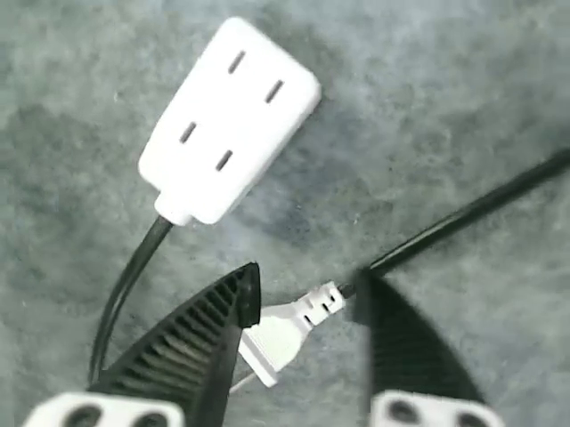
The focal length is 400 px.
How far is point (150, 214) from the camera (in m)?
0.136
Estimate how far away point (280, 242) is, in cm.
13.3
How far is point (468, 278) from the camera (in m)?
0.129
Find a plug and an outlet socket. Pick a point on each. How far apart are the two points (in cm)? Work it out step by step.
Plug: at (277, 336), depth ≈ 13.3 cm
Outlet socket: at (230, 120), depth ≈ 10.4 cm
Offset in the image plane ≈ 6.6 cm
Depth offset = 13.3 − 10.4 = 2.9 cm
Distance = √(offset in the image plane² + depth offset²) = √(6.6² + 2.9²) = 7.2 cm
